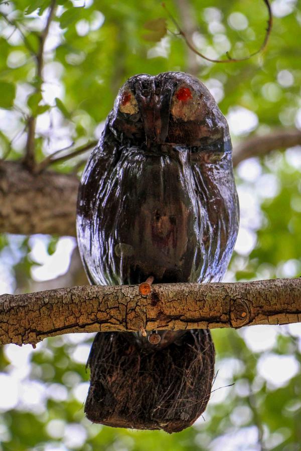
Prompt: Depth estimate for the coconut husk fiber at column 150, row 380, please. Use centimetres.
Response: 78.3 cm from the camera.

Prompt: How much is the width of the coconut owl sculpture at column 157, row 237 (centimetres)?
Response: Something like 13.6 cm.

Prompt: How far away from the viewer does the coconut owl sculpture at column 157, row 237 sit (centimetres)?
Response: About 72.8 cm from the camera.

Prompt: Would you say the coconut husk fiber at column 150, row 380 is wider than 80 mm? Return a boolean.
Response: true

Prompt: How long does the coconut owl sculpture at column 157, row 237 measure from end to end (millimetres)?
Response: About 316 mm, I think.

